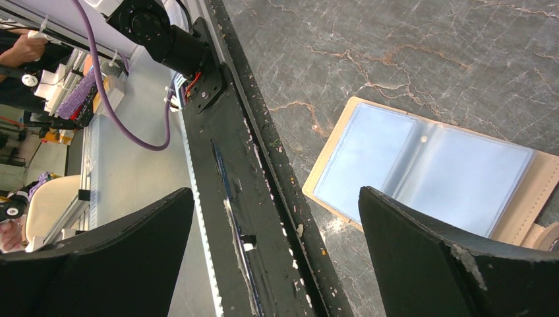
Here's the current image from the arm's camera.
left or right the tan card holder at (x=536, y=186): right
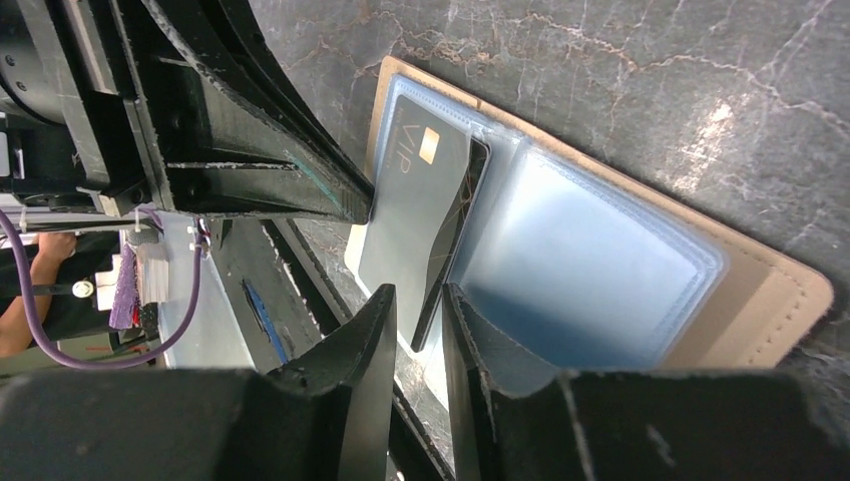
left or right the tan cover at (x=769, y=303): right
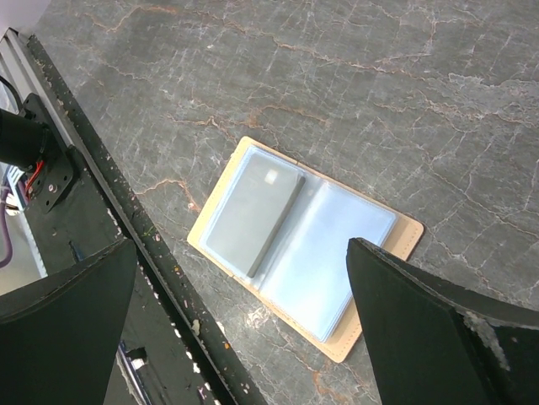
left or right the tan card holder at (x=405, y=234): right
